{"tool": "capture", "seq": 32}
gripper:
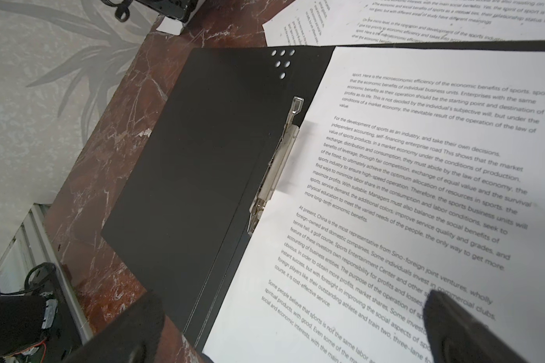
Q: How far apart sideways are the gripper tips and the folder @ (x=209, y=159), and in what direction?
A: left 9.6 cm
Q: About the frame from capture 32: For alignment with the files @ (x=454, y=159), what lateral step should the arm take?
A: right 11.7 cm
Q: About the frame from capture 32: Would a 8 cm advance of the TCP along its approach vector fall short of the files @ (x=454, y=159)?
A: yes
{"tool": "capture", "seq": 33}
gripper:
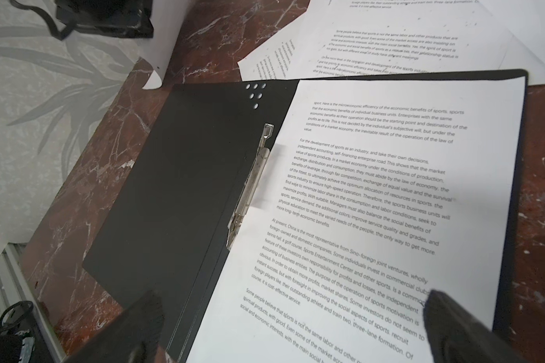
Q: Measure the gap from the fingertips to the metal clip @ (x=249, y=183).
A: 17.9 cm
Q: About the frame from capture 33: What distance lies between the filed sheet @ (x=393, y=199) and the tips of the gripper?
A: 14.9 cm
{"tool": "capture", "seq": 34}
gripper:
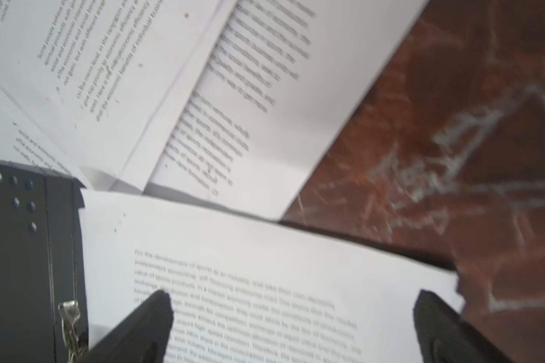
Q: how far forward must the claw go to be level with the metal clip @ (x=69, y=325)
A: 6.0 cm
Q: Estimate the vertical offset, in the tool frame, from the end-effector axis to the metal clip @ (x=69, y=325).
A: down 10.7 cm
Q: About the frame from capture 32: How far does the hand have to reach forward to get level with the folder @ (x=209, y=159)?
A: 22.5 cm
